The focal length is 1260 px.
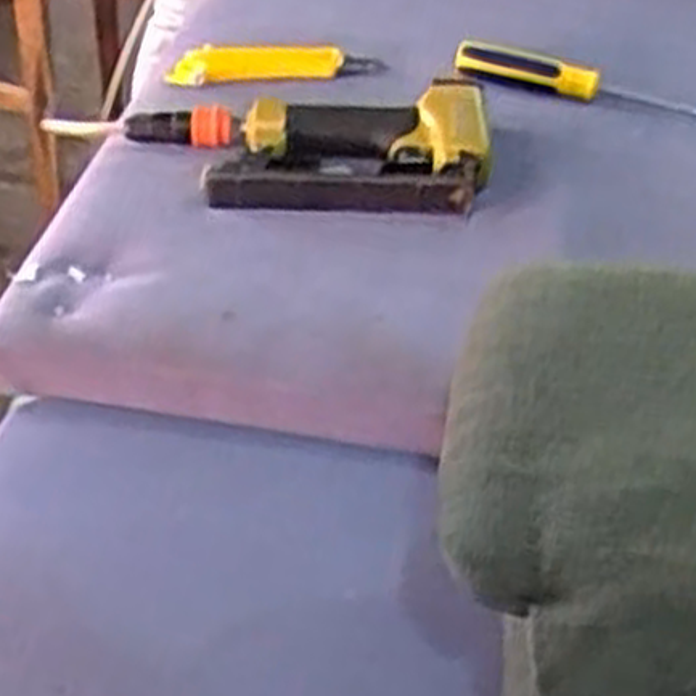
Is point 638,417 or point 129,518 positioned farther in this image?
point 129,518

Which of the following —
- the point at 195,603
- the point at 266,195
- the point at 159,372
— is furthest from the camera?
the point at 266,195

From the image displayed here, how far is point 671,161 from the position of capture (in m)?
0.898

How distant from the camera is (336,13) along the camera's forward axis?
121.7 cm

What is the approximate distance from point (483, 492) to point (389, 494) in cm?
23.1

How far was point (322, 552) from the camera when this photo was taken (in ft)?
2.254

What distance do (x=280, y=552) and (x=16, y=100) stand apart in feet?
4.835

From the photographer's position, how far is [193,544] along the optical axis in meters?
0.698

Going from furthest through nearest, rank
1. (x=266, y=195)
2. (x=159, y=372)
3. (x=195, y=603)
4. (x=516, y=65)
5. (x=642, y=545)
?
(x=516, y=65) > (x=266, y=195) > (x=159, y=372) > (x=195, y=603) > (x=642, y=545)

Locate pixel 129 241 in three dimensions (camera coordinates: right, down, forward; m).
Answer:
(-0.143, -0.070, 0.828)

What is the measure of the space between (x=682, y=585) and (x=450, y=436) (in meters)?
0.106

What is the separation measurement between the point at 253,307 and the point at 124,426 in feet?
0.344

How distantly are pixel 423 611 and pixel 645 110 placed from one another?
18.76 inches

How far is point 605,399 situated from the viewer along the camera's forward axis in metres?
0.501

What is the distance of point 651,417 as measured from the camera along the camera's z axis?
1.622ft

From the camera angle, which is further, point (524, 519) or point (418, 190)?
point (418, 190)

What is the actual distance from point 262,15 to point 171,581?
771 mm

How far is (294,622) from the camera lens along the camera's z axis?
0.660m

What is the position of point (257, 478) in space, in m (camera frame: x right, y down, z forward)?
(-0.051, 0.074, 0.723)

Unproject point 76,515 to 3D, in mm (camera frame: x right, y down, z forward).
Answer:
(-150, 92, 708)

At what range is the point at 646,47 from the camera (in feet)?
3.689

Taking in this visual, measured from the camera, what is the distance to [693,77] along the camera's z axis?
113.2 centimetres

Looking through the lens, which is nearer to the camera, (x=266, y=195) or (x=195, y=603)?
(x=195, y=603)
